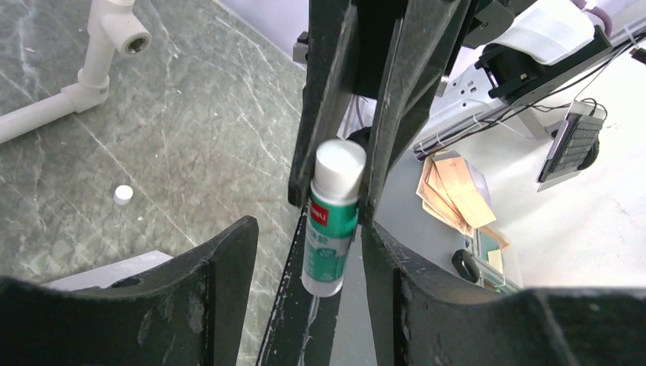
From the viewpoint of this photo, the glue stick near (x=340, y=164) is eleven centimetres away.
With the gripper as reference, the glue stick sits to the right.
